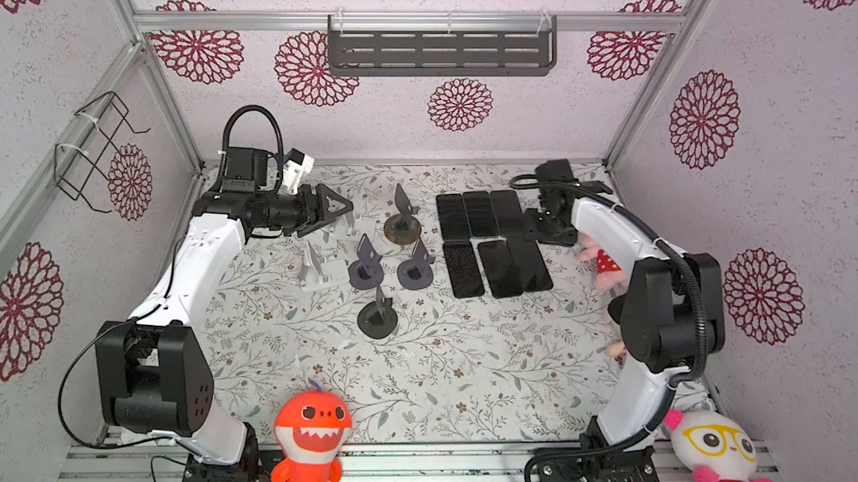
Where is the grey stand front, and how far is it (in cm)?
(371, 322), 92.3 cm
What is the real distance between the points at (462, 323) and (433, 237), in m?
0.229
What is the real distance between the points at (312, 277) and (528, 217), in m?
0.486
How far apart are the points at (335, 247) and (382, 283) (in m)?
0.151
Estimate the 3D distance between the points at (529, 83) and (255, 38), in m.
0.670
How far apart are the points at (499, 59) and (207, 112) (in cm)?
74.2
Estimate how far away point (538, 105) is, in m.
1.154
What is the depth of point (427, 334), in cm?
92.0
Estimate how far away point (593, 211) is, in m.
0.650
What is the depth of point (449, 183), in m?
1.195
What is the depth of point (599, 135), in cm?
122.1
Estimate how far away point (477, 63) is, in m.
0.955
